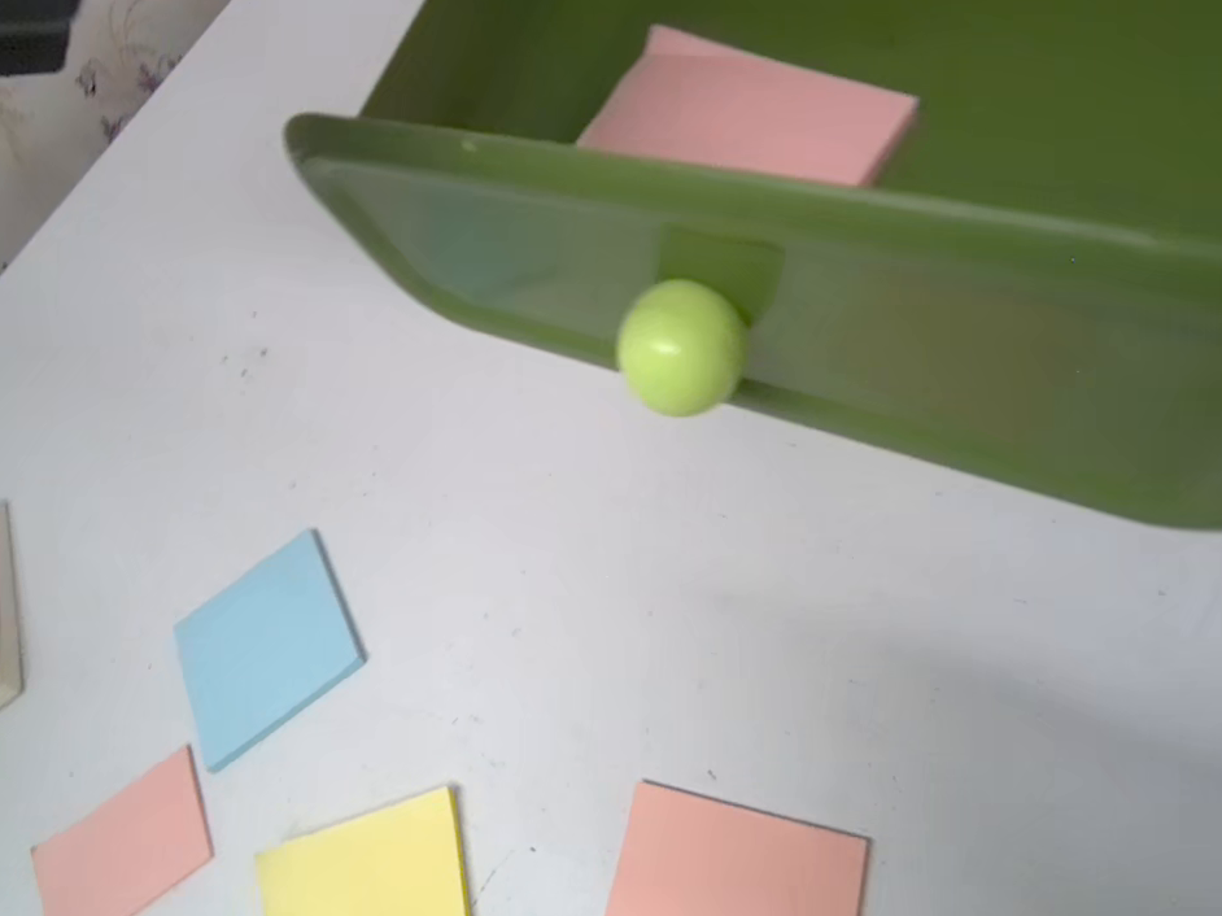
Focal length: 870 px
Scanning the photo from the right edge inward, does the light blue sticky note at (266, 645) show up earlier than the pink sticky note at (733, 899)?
No.

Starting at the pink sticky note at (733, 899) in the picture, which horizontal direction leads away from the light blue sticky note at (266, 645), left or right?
Right.

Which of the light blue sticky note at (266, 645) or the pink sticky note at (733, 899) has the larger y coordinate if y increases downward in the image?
The pink sticky note.

